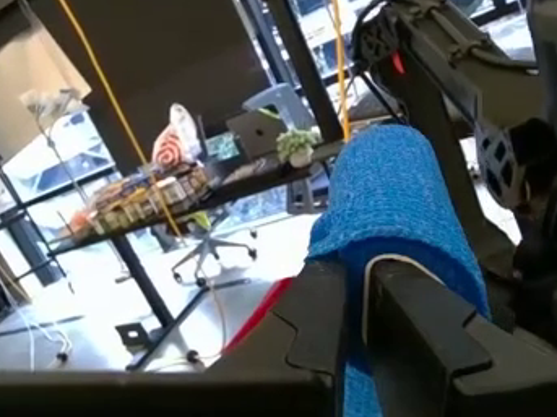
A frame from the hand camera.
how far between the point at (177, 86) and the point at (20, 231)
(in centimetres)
Around 214.0 cm, point to point.

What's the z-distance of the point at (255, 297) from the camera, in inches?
121.2 in.

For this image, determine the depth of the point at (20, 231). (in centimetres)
Its depth is about 460.3 cm.

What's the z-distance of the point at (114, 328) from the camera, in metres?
Around 3.618 m.

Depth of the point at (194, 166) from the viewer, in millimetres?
It's roughly 2618 mm from the lens.

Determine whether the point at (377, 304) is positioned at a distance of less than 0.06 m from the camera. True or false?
False

